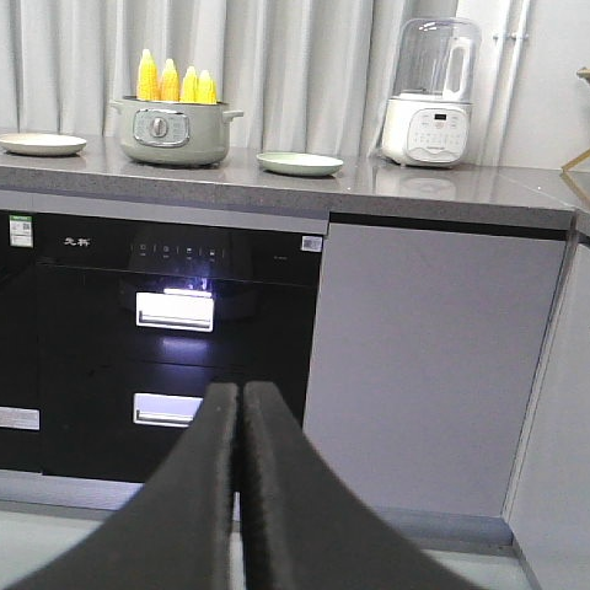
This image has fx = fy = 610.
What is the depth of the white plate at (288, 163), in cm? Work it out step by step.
Real size ≈ 17.4 cm
Edges: (260, 162), (340, 166)
Size in the image = √((340 − 260)² + (166 − 162)²) = 80 px
Depth = focal length × real size / size in the image = 610 × 17.4 / 80 = 132.7 cm
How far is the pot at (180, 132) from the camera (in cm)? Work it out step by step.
Real size ≈ 23.5 cm
Edges: (120, 128), (228, 136)
Size in the image = √((228 − 120)² + (136 − 128)²) = 108 px
Depth = focal length × real size / size in the image = 610 × 23.5 / 108 = 132.7 cm
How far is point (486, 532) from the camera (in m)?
1.45
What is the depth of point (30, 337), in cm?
133.2
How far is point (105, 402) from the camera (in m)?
1.38
